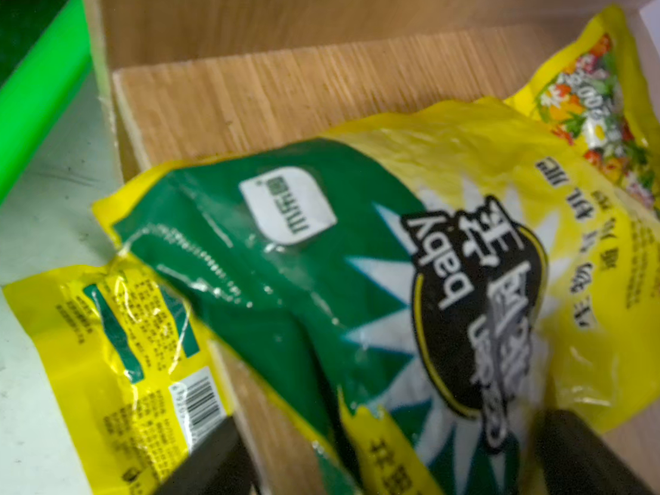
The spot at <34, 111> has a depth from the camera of 15.9 centimeters.
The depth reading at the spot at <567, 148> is 10.6 centimeters.
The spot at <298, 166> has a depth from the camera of 8.1 centimeters.
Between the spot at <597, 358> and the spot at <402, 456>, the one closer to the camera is the spot at <402, 456>.
